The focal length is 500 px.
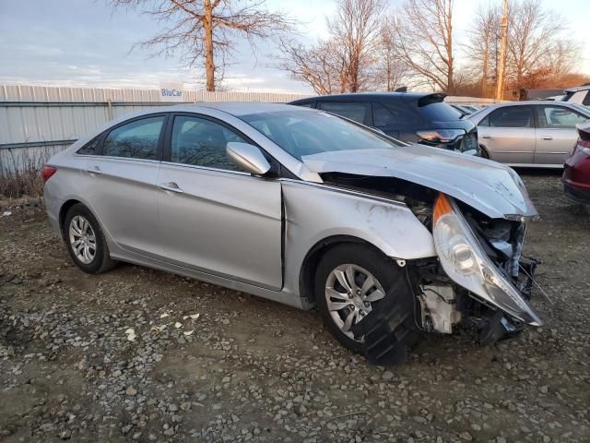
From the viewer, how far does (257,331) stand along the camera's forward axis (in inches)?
141

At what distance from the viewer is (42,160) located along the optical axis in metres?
10.7

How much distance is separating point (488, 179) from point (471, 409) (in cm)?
139

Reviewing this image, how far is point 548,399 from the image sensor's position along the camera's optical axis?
2.71m

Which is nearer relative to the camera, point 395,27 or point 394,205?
point 394,205

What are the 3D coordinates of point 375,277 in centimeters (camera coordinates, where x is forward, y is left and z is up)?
(293, -47, -32)

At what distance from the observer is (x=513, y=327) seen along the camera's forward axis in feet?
9.29

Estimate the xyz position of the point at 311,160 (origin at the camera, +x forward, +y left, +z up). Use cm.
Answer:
(330, -11, 40)

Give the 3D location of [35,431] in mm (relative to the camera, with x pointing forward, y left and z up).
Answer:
(2594, 1333, -1077)

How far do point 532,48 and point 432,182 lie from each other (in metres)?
48.8

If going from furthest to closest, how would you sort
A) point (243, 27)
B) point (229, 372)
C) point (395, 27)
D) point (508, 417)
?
point (395, 27) > point (243, 27) > point (229, 372) > point (508, 417)

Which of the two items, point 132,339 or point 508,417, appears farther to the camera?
point 132,339

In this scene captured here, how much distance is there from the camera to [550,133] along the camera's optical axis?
941 cm

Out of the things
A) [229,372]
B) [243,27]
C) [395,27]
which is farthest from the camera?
[395,27]

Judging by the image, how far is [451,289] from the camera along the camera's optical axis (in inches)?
109

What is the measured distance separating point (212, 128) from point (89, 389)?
78.0 inches

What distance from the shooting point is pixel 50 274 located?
4902mm

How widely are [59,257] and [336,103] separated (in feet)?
13.9

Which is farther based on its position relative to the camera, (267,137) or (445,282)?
(267,137)

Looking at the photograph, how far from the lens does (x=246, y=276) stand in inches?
140

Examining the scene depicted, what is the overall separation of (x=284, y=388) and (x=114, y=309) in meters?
1.82

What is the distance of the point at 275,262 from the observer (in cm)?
337

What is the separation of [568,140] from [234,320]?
8.04 metres
